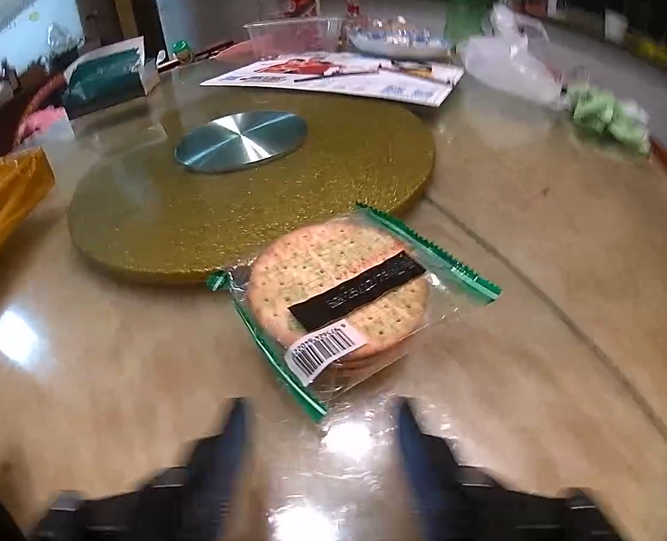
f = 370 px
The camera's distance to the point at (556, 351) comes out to 0.17 m.
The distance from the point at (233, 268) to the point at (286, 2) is 0.75 m.
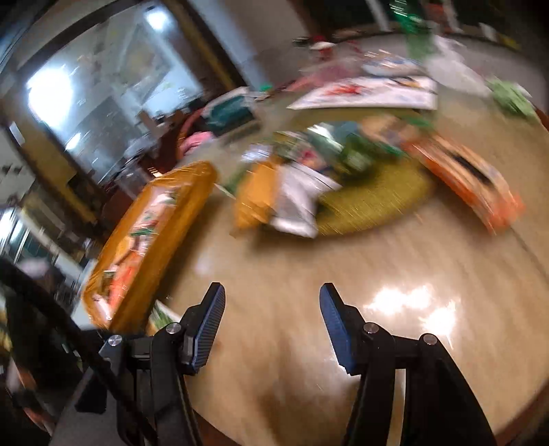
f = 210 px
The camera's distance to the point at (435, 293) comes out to 0.13 m.
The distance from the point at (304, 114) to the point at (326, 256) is 0.33 m.
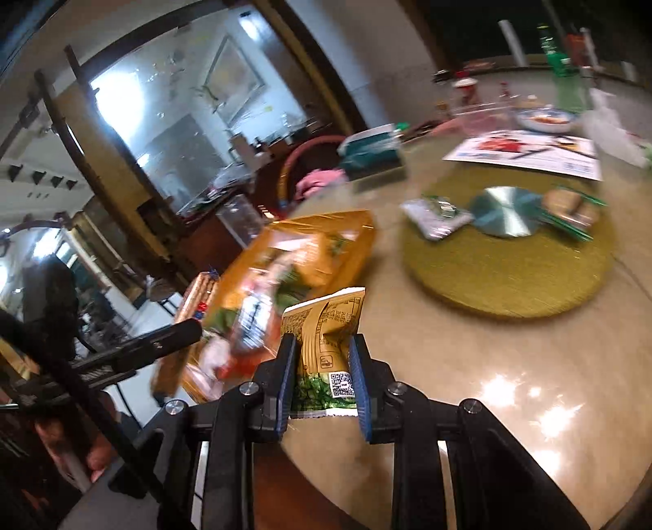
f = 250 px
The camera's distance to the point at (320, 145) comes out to 1.46 m.
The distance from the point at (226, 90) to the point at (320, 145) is 2.24 m.
